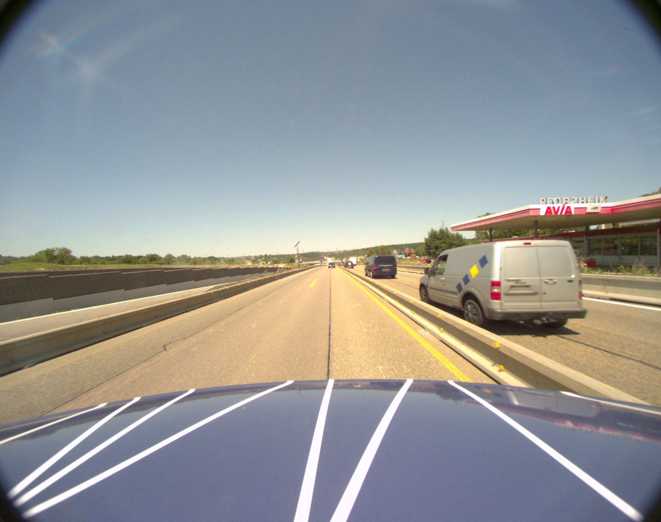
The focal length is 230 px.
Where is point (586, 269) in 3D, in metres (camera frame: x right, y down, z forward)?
(3.65, 0.08, 3.33)

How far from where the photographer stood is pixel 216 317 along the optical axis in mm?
7471

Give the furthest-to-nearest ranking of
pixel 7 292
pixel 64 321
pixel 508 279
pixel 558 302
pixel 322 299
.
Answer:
pixel 7 292, pixel 64 321, pixel 322 299, pixel 508 279, pixel 558 302

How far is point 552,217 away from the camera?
19.1m

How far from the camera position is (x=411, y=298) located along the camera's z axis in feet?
31.7

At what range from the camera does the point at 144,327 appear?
6.42 metres

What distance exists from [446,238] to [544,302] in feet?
196

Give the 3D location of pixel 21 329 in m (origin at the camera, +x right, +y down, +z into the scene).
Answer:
(-25.61, 5.44, 19.12)

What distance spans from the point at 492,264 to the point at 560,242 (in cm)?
3717

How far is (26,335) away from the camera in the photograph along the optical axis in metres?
16.6

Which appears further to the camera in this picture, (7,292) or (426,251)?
(426,251)

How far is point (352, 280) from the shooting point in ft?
60.2

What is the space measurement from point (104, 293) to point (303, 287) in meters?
40.7

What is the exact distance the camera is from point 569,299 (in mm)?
3290

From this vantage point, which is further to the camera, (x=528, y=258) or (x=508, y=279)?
(x=508, y=279)

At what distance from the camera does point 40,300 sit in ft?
94.6

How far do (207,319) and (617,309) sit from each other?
29.9 ft

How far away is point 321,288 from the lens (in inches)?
531

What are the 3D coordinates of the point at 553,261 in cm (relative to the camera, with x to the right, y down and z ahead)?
(323, -3, 338)

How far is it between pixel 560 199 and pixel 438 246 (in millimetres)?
41270

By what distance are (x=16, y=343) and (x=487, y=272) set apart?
2547cm

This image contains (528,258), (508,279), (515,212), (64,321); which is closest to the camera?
(528,258)

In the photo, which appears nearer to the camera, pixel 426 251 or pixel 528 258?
pixel 528 258
